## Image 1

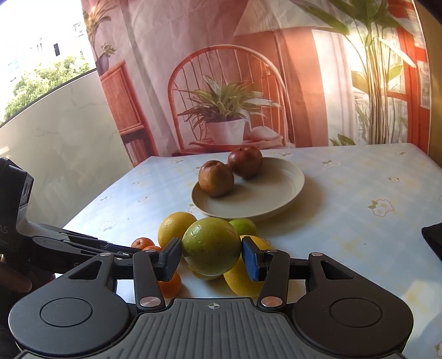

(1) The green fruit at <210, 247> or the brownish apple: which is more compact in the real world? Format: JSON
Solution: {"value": "green fruit"}
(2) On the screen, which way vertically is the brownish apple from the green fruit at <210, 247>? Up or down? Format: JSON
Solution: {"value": "up"}
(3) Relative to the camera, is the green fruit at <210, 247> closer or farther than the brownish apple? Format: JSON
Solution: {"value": "closer"}
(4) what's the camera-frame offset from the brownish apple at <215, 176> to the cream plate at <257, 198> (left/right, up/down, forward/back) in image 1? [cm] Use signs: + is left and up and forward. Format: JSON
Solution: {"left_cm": -6.7, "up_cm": -3.8, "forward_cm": -1.9}
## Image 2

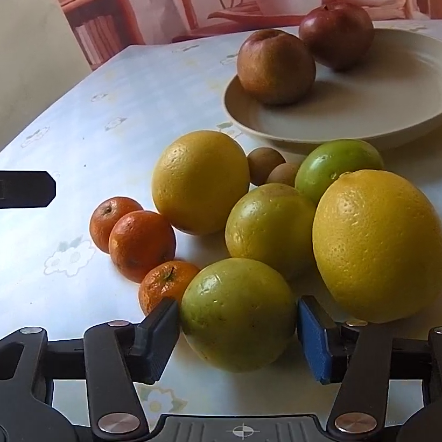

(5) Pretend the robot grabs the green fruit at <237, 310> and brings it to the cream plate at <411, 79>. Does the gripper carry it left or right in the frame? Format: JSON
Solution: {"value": "right"}
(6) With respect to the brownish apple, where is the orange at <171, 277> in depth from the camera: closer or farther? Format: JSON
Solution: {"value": "closer"}
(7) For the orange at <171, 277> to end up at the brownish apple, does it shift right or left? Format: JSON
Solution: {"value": "right"}
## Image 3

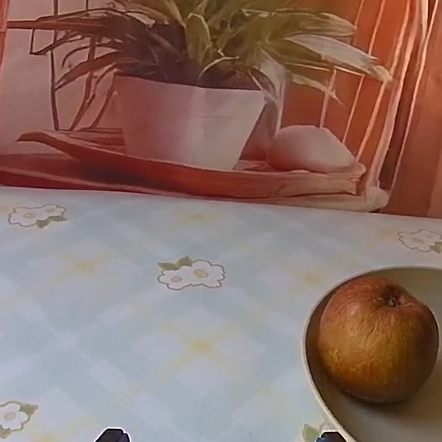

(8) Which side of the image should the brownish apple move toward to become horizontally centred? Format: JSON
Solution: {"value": "left"}
